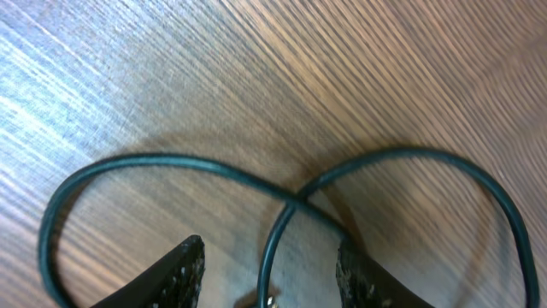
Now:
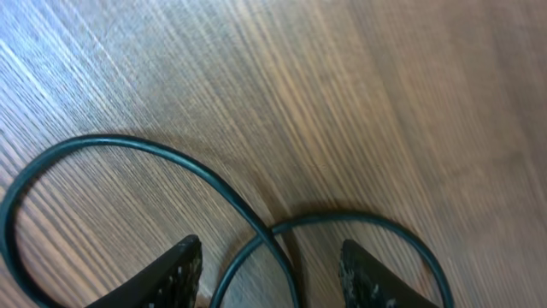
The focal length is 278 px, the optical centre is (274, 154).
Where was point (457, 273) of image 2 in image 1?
[513, 185]
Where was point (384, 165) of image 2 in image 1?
[400, 85]
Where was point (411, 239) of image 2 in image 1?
[452, 161]
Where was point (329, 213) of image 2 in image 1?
[353, 155]
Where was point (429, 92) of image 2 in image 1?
out of view
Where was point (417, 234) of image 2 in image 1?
[457, 154]
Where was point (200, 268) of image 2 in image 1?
on the gripper
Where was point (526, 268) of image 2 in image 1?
out of view
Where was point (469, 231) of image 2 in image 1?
[517, 134]
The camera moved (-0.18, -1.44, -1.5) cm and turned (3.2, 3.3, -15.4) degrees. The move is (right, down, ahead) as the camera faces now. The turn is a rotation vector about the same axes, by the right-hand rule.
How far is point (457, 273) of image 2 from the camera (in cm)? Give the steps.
In image 1: (513, 185)
Lens distortion: small
Corrected for the turn = (513, 185) rotated by (-3.2, -3.3, 15.4) degrees = (472, 257)
Parallax in y = 257 − 273 = -16 px
Pixels from centre = 257 − 154 = 103 px
Depth = (focal length × move down − pixels from centre × move ahead) / parallax = (278 × (-1.44) − 103 × (-1.5)) / (-16) = (-400.32 − (-154.5)) / (-16) = -245.82 / (-16) = 15.4 cm
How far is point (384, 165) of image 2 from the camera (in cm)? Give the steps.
In image 1: (400, 85)
Lens distortion: small
Corrected for the turn = (400, 85) rotated by (-3.2, -3.3, 15.4) degrees = (392, 135)
Parallax in y = 135 − 165 = -30 px
Pixels from centre = 135 − 154 = -19 px
Depth = (focal length × move down − pixels from centre × move ahead) / parallax = (278 × (-1.44) − (-19) × (-1.5)) / (-30) = (-400.32 − 28.5) / (-30) = -428.82 / (-30) = 14.3 cm
